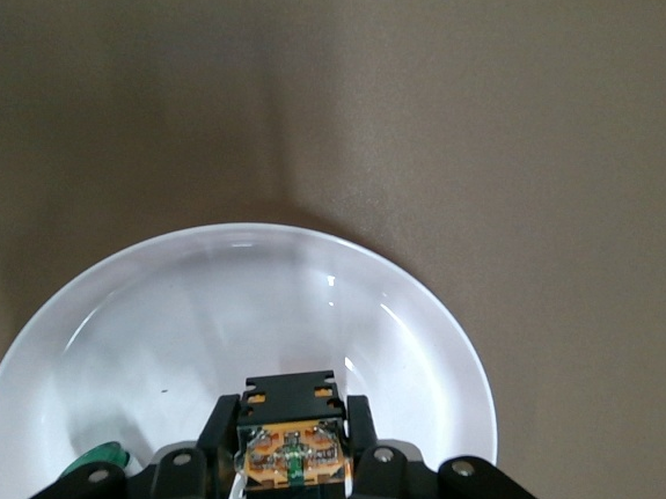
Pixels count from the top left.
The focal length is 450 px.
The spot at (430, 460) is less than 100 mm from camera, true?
no
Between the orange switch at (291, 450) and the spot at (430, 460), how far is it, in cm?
Somewhere around 7.4 cm.
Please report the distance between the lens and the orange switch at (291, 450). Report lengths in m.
Looks like 0.130 m.
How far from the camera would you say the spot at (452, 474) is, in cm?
It's 10.6 cm away.
